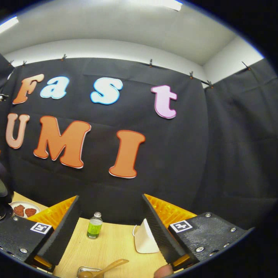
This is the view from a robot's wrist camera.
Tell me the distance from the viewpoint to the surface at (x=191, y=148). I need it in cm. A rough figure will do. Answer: 79 cm
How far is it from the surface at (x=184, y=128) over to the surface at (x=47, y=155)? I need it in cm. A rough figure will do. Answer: 91 cm
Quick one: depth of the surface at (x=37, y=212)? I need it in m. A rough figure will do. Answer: 0.38 m
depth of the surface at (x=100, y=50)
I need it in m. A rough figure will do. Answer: 1.10 m
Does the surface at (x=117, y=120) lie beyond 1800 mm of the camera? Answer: no
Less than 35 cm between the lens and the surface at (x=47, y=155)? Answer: no
